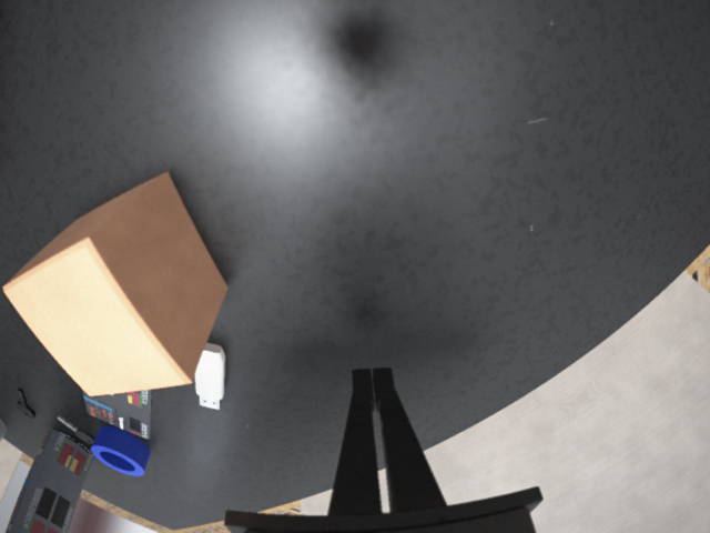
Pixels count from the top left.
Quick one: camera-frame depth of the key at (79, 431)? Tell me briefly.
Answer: About 21 cm from the camera.
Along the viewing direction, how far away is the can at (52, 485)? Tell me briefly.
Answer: Around 17 cm.
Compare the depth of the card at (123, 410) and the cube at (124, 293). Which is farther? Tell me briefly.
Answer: The card is farther.
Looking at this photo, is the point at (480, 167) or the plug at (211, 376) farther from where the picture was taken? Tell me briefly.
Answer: Probably the plug at (211, 376).
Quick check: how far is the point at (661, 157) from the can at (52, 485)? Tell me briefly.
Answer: ~46 cm
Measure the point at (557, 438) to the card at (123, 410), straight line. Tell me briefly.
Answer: The distance is about 47 cm.
